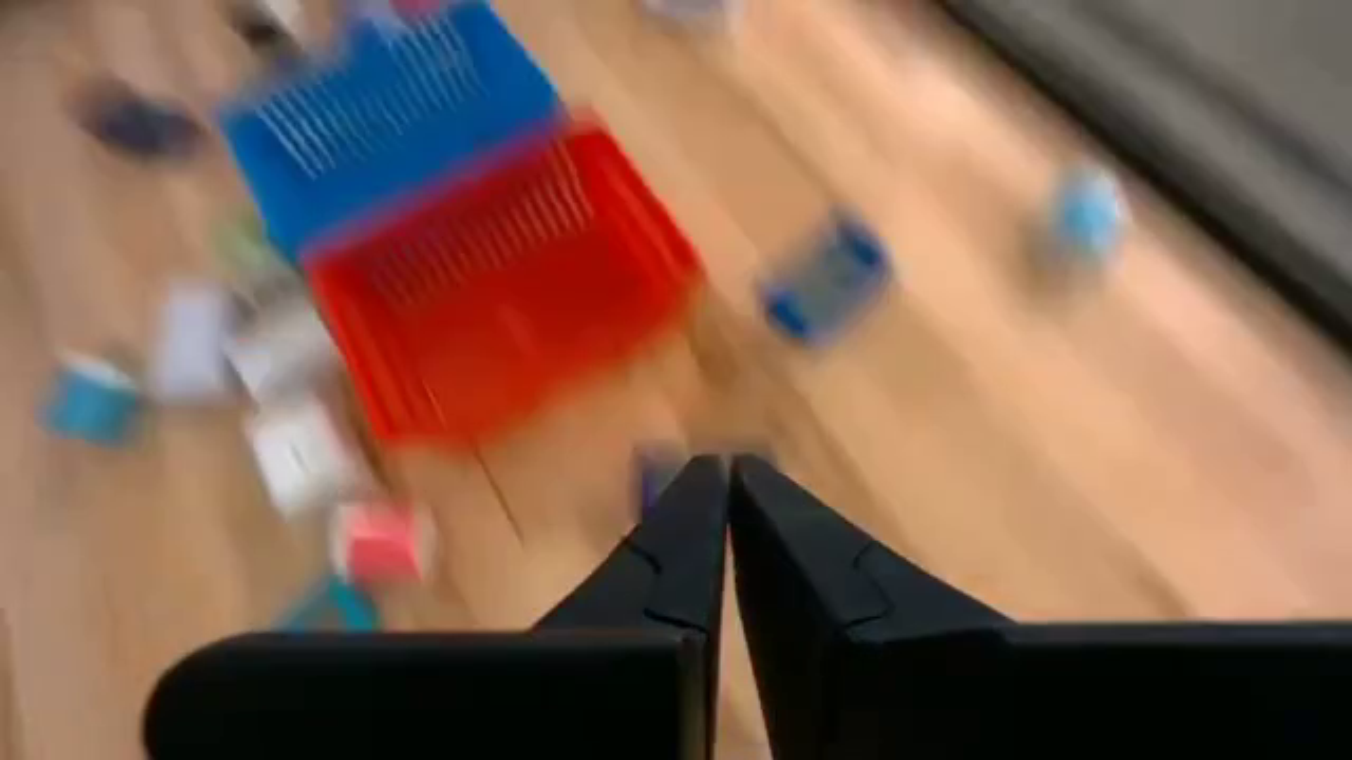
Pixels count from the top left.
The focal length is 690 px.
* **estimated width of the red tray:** 0.150 metres
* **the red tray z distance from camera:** 0.355 metres
